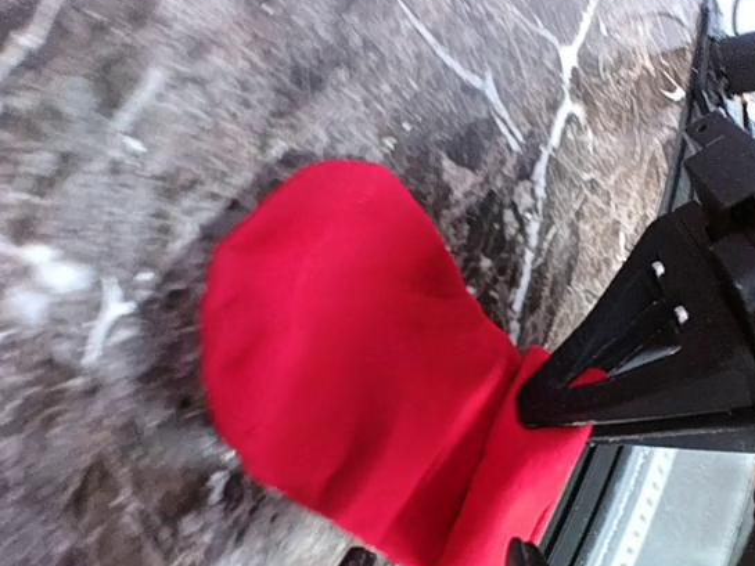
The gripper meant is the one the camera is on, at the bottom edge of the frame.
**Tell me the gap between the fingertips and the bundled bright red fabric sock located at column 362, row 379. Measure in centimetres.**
5.1

